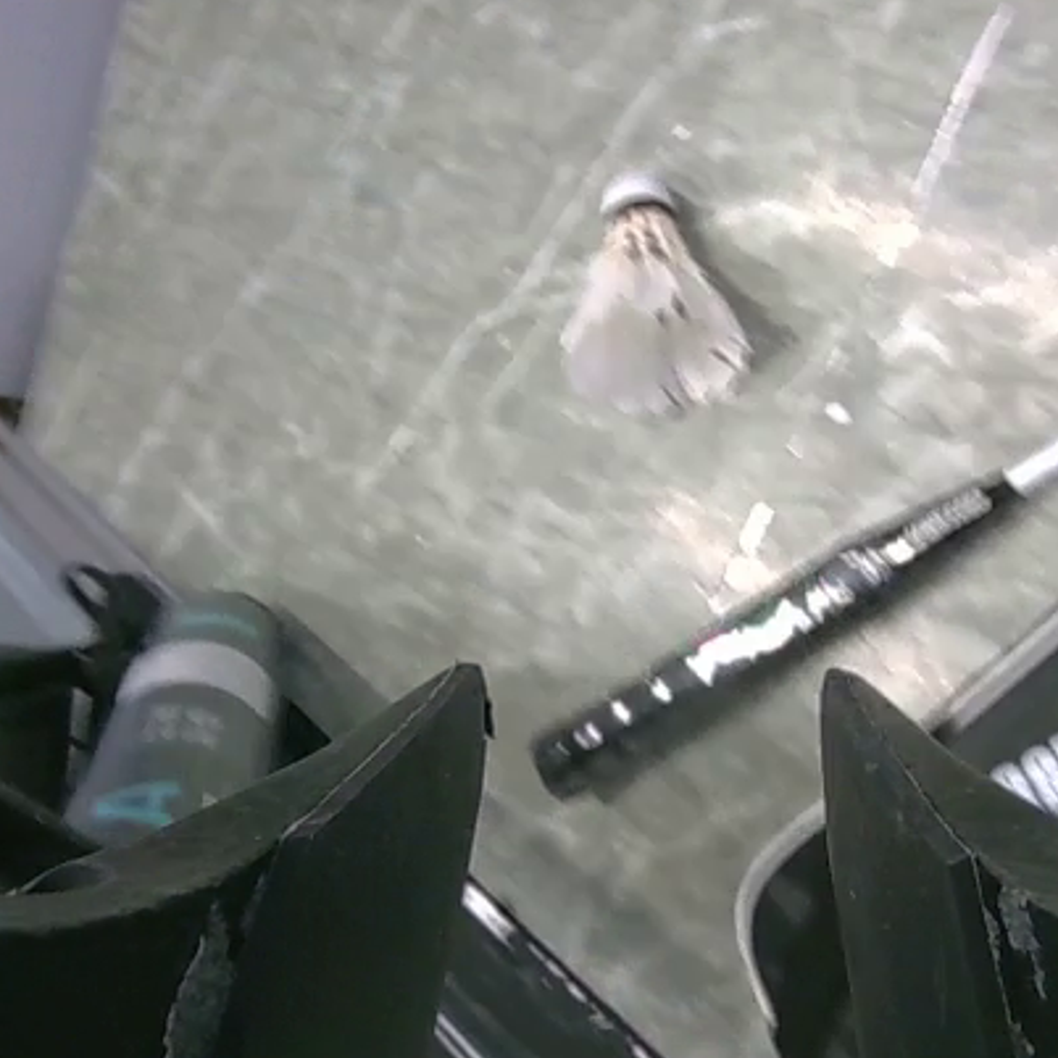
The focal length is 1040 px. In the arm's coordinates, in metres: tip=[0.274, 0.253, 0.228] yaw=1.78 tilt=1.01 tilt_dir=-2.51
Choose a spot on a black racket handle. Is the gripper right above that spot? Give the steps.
Black racket handle: pixel (767, 630)
Where the gripper would land: (1038, 628)
Error right in the picture ~ -0.086 m
Error up in the picture ~ -0.001 m
Picture right, in the arm's axes = (cos(yaw), sin(yaw)) = (cos(1.78), sin(1.78)) = (-0.208, 0.978)
Picture up, in the arm's axes = (-sin(yaw), cos(yaw)) = (-0.978, -0.208)
Move = error right * picture right + error up * picture up = -0.086 * (-0.208, 0.978) + (-0.001) * (-0.978, -0.208) = (0.019, -0.084) m
Target = tip + move = (0.274, 0.253) + (0.019, -0.084) = (0.293, 0.169) m
Distance to move = sqrt(0.019**2 + (-0.084)**2) = 0.086 m
Lined up (within 0.02 m)? 0.086 >= 0.02, so no
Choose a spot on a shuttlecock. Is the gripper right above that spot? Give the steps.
Shuttlecock: pixel (651, 340)
Where the gripper would land: (1038, 628)
Error right in the picture ~ -0.133 m
Error up in the picture ~ 0.103 m
Picture right, in the arm's axes = (cos(yaw), sin(yaw)) = (cos(1.78), sin(1.78)) = (-0.208, 0.978)
Picture up, in the arm's axes = (-sin(yaw), cos(yaw)) = (-0.978, -0.208)
Move = error right * picture right + error up * picture up = -0.133 * (-0.208, 0.978) + 0.103 * (-0.978, -0.208) = (-0.073, -0.151) m
Target = tip + move = (0.274, 0.253) + (-0.073, -0.151) = (0.201, 0.102) m
Distance to move = sqrt((-0.073)**2 + (-0.151)**2) = 0.168 m
Lined up (within 0.02 m)? 0.168 >= 0.02, so no
